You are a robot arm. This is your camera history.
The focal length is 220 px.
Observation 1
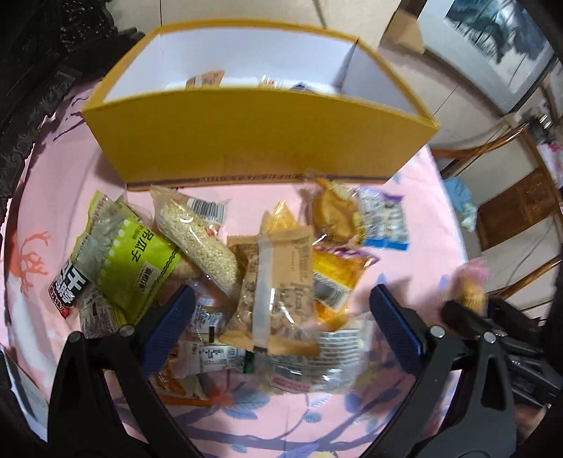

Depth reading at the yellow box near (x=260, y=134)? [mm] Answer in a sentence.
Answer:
It's 160mm away.
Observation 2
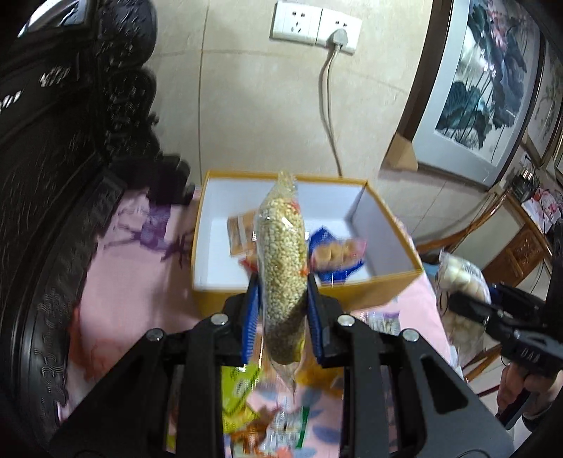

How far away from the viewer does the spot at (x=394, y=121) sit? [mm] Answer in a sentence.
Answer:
Its depth is about 441mm.
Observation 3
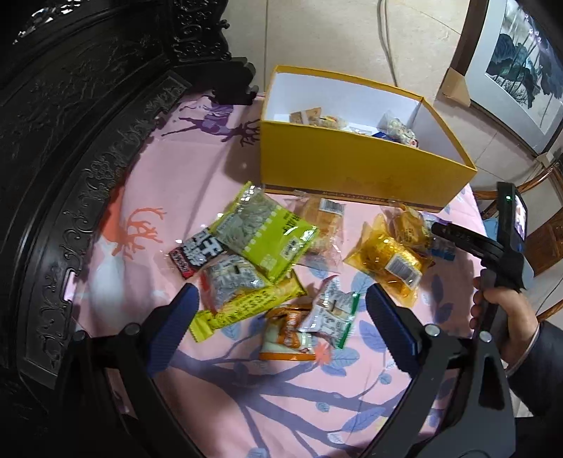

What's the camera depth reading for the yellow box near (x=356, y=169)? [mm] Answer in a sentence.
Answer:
I'd say 255mm.
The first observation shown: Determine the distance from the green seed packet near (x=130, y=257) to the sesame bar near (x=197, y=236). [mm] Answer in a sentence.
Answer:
It's about 65mm.
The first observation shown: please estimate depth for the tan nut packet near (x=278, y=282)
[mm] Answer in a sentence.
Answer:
That's 125mm.
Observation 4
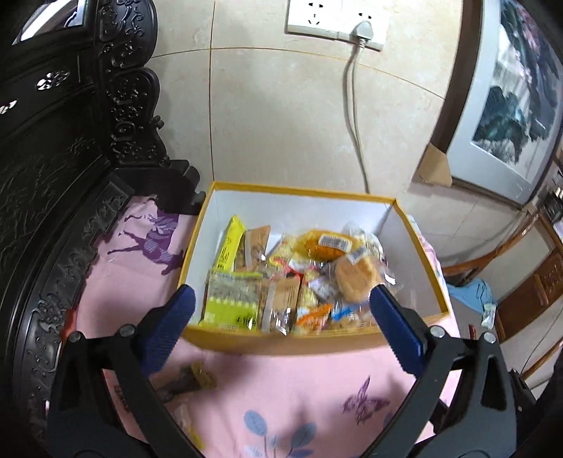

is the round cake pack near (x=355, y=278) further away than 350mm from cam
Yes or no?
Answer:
no
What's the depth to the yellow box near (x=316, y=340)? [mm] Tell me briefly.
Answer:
Looks like 189mm.
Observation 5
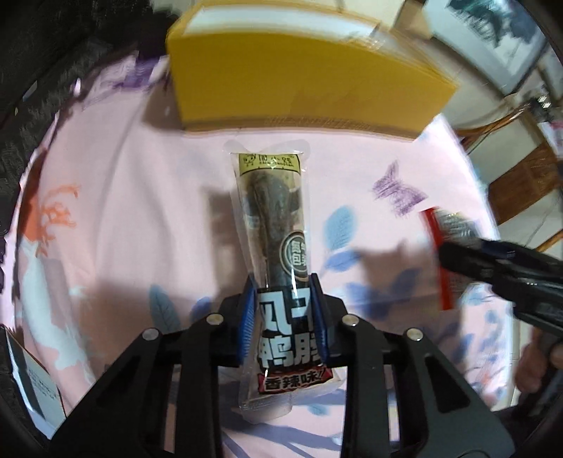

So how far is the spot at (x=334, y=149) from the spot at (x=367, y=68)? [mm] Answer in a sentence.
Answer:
I get 101mm.
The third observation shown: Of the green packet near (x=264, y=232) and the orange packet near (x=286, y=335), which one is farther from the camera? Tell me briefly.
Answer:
The green packet, I'd say.
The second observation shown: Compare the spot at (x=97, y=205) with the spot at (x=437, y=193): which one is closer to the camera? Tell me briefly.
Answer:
The spot at (x=97, y=205), it seems.
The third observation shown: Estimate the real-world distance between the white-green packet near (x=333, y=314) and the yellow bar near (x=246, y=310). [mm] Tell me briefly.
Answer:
roughly 89mm
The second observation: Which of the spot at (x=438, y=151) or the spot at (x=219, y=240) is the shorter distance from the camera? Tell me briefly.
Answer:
Going with the spot at (x=219, y=240).
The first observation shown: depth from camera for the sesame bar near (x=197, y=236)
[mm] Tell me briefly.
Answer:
Somewhere near 137mm.
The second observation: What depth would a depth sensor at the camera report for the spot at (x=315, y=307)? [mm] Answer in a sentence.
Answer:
The depth is 88mm.
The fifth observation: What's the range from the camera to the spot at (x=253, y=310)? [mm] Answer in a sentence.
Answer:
I'd say 103mm.
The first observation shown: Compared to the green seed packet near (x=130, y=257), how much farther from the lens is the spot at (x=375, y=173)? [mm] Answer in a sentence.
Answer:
My estimate is 101mm.
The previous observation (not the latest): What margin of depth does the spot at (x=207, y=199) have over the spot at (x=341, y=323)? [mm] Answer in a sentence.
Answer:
It's 41mm deeper.
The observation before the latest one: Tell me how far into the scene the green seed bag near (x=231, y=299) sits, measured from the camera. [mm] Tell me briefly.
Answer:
Looks like 277mm.
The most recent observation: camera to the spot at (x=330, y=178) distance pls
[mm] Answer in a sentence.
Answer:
The camera is 212mm from the spot at (x=330, y=178).
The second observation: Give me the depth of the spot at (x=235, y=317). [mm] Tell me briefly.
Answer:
Maybe 82mm.
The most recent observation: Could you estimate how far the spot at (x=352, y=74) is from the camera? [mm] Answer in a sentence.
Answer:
The spot at (x=352, y=74) sits about 162mm away.
